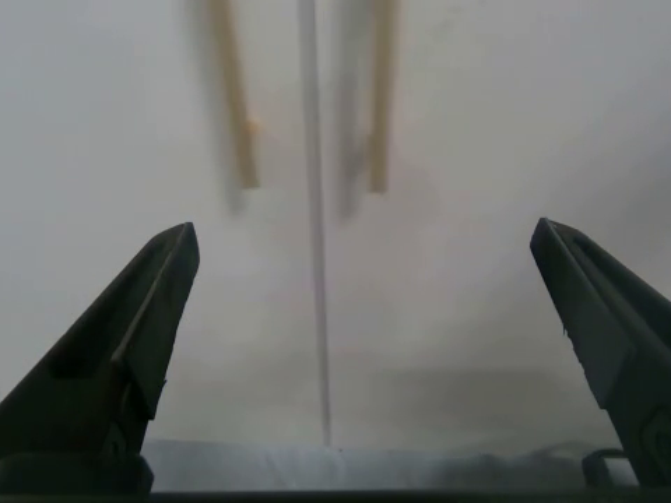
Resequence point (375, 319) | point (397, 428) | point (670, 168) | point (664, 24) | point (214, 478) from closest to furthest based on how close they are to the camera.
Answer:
point (664, 24) → point (670, 168) → point (375, 319) → point (397, 428) → point (214, 478)

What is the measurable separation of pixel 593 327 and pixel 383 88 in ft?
0.615

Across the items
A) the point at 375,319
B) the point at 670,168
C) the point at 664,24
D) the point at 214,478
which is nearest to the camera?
the point at 664,24

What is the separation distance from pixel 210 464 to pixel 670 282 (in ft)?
2.112

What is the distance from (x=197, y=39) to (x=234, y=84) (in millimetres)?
28

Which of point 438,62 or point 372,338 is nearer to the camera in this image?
point 438,62

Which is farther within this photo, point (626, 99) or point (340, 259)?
point (340, 259)

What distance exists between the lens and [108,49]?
0.236 metres

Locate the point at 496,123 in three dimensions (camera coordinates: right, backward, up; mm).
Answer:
(94, -264, 75)

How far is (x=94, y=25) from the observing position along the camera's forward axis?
227 millimetres

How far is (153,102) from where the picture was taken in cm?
25.7

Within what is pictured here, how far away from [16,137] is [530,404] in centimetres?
53.5

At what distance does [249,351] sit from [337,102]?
26.8 centimetres

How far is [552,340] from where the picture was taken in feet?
1.372

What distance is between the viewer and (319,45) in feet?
0.767

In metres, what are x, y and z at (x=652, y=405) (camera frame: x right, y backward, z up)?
(0.057, -0.080, -0.028)

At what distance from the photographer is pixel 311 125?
0.871ft

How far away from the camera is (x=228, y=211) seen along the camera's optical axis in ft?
1.025

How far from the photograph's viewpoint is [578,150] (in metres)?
0.276

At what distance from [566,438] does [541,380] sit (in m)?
0.170

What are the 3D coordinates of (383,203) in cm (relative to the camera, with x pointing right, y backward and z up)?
(3.2, -30.6, 3.3)

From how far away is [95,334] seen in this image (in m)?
0.087

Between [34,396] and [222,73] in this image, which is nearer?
[34,396]
